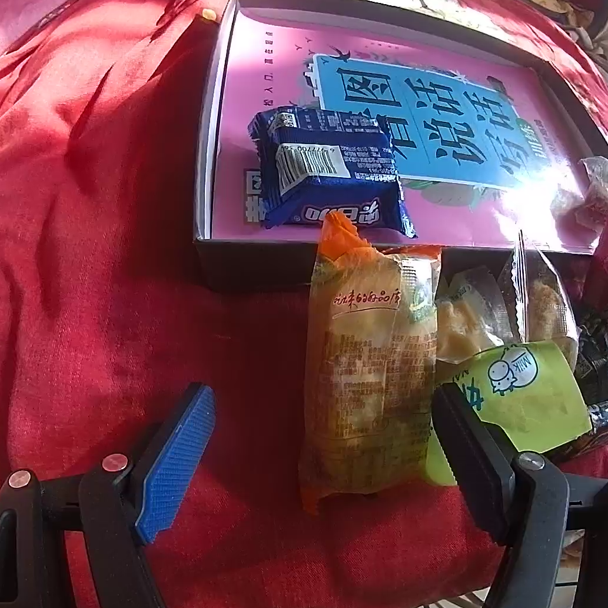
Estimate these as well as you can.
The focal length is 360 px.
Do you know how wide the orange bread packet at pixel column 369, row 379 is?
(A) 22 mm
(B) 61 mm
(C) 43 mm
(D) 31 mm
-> (C) 43 mm
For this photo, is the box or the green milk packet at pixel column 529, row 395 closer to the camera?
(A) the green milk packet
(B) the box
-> (A) the green milk packet
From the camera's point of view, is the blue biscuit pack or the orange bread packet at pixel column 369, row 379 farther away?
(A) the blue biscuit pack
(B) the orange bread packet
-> (A) the blue biscuit pack
